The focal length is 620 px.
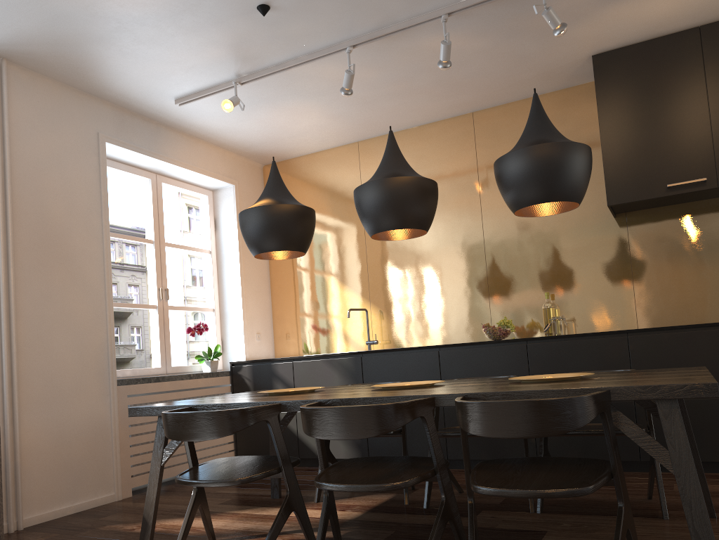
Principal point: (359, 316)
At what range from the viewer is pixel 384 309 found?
17.9ft

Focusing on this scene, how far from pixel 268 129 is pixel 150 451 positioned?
2.73 metres

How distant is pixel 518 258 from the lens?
16.2ft

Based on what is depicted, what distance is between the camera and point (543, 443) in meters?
3.18

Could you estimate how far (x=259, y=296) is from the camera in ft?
19.2

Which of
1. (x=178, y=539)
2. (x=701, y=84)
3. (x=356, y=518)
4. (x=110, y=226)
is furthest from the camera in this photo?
(x=110, y=226)

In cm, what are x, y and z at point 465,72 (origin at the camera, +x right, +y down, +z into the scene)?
(75, -172, 440)

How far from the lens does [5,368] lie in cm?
356

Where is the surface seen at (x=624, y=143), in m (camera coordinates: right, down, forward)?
(1.77, -1.16, 4.14)

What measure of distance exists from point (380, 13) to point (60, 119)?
2.20m

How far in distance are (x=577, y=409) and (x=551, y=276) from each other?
313 cm

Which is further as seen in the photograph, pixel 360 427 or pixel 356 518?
pixel 356 518

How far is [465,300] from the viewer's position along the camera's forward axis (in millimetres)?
5115

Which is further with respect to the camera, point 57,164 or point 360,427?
point 57,164

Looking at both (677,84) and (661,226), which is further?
(661,226)

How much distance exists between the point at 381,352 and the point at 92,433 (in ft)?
6.82

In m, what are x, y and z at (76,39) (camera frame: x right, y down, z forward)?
(-1.63, -1.60, 3.59)

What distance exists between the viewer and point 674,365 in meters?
3.77

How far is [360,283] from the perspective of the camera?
557 centimetres

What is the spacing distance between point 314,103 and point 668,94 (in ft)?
8.06

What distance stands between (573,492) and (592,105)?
371cm

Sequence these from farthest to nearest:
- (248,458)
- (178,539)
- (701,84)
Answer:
(701,84)
(248,458)
(178,539)

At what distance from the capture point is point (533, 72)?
4.48 meters
